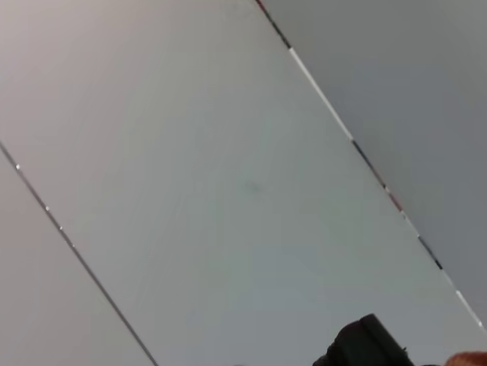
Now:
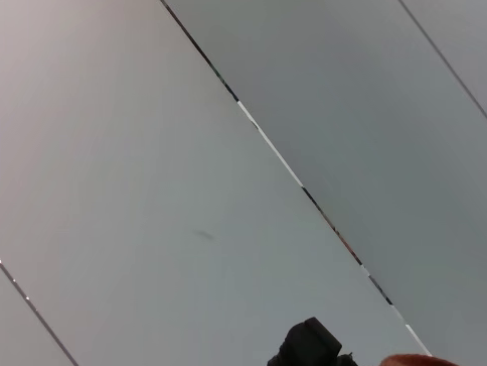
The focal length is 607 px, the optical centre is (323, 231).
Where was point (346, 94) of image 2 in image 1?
[406, 40]
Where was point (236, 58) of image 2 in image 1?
[289, 1]
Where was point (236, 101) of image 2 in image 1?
[288, 48]
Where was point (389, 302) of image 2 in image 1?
[439, 266]
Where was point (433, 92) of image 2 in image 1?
out of view
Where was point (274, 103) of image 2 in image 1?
[326, 50]
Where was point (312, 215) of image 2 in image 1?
[361, 171]
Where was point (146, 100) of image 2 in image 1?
[194, 45]
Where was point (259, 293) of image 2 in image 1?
[304, 250]
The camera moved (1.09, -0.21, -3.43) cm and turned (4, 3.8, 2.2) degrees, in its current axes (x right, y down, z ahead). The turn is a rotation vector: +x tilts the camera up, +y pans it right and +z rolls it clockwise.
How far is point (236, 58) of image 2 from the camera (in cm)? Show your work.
In image 1: (289, 1)
Lens distortion: small
Without the rotation = (289, 1) rotated by (-4, -3.8, -2.2) degrees = (242, 49)
Parallax in y = 49 - 58 = -9 px, too small to triangulate
Depth ≈ 86.5 cm
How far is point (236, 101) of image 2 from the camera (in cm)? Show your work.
In image 1: (288, 48)
Lens distortion: small
Without the rotation = (288, 48) rotated by (-4, -3.8, -2.2) degrees = (242, 95)
Parallax in x = 242 - 236 = 6 px, too small to triangulate
Depth ≈ 93.1 cm
